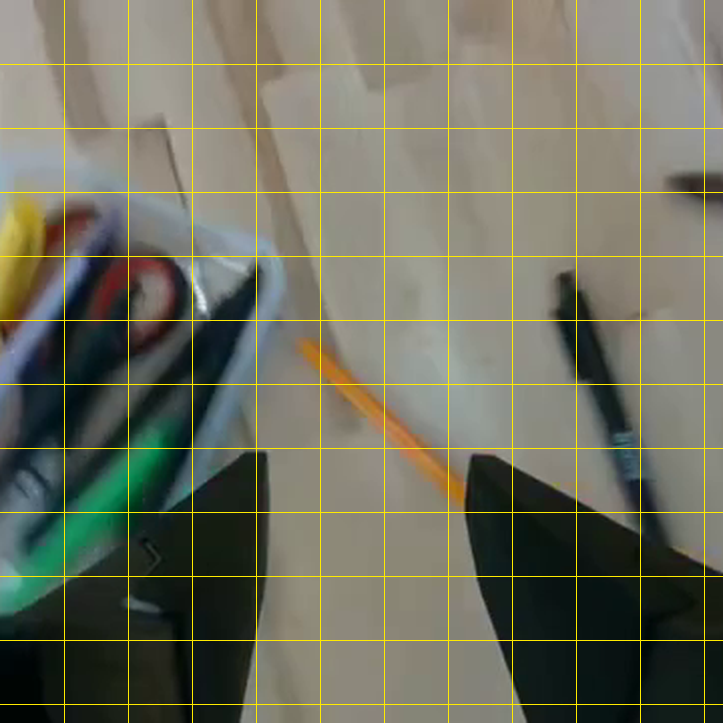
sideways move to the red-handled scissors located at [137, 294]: Left: 8.2 cm.
